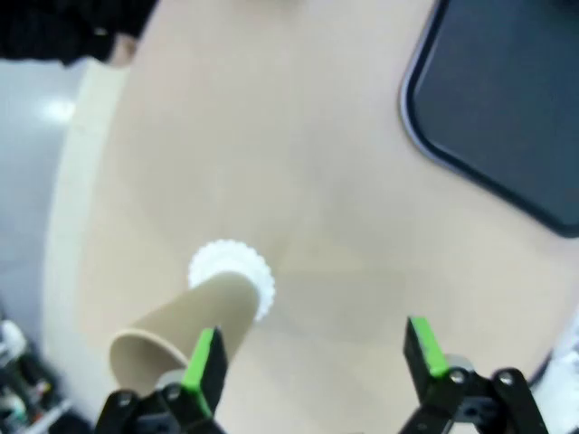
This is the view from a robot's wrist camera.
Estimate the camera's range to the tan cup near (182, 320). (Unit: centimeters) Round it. Along the camera's viewing axis, the tan cup near (182, 320) is 22 cm out.
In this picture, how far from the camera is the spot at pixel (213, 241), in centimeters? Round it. From the lens, the spot at pixel (213, 241) is about 35 cm away.
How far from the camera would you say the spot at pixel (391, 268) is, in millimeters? Relative to the camera, the spot at pixel (391, 268) sits at a depth of 312 mm.
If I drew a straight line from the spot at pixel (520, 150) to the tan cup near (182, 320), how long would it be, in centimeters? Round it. The distance of the spot at pixel (520, 150) from the tan cup near (182, 320) is about 33 cm.
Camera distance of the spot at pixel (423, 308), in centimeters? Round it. From where the picture was taken, the spot at pixel (423, 308) is about 31 cm away.
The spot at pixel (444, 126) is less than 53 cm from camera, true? Yes.
